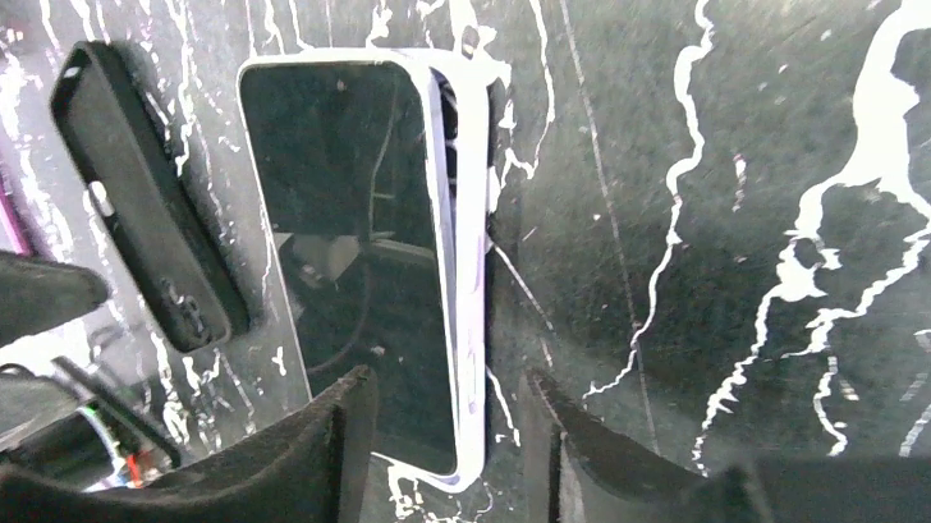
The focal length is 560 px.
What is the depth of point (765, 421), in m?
0.141
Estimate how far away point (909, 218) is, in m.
0.109
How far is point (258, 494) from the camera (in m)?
0.066
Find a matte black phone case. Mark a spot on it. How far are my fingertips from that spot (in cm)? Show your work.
Where the fingertips would meet: at (444, 378), depth ≈ 14.9 cm
Matte black phone case: at (169, 255), depth ≈ 28.6 cm
Forward = object depth - fingertip depth = 28.6 - 14.9 = 13.7 cm
Right of the fingertips ≈ -15.0 cm
Down from the fingertips ≈ -4.7 cm
Total distance = √(forward² + right² + down²) = √(13.7² + (-15.0)² + (-4.7)²) = 20.9 cm
